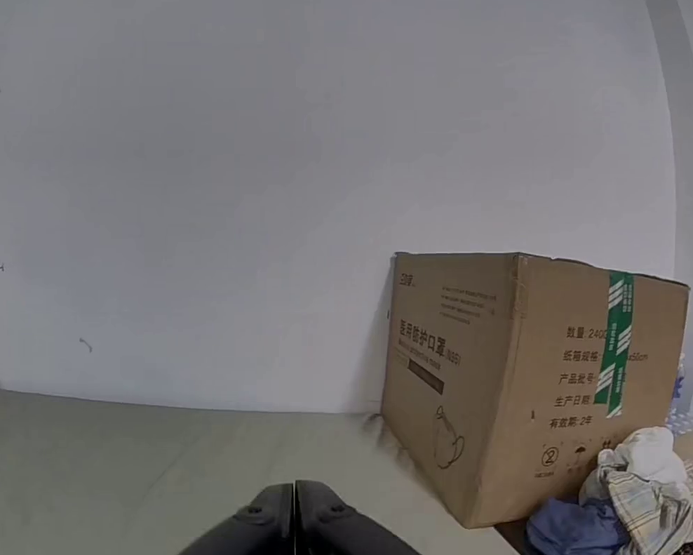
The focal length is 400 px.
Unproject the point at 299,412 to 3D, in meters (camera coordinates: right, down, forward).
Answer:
(-0.135, 0.401, 1.137)

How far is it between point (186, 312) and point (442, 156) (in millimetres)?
919

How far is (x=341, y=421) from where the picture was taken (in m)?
1.098

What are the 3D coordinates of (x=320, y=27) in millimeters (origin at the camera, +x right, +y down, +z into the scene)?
(-61, -799, 1122)

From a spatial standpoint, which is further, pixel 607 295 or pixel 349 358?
pixel 349 358

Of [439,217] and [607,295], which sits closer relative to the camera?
[607,295]

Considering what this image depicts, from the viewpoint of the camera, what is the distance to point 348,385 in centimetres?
119.9

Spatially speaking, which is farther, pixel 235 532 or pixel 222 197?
pixel 222 197

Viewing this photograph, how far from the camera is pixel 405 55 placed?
1.180 m

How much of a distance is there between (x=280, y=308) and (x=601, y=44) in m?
1.766

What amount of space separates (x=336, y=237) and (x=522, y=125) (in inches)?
30.99

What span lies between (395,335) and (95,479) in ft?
2.813

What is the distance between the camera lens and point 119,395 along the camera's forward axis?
3.427 ft

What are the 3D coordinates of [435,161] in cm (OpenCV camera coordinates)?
(28.5, -36.6, 121.7)

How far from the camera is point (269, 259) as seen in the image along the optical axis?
1.130 meters

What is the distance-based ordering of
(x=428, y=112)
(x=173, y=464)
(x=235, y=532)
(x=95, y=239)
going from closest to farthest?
(x=235, y=532) < (x=173, y=464) < (x=95, y=239) < (x=428, y=112)

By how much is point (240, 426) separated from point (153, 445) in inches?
9.80

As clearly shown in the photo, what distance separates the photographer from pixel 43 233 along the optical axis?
0.974m

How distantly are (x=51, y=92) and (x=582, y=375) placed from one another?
1589 mm

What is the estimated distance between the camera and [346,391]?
47.17 inches

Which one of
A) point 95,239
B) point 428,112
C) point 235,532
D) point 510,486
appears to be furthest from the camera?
point 428,112

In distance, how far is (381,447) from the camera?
3.097ft

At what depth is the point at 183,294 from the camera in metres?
1.081
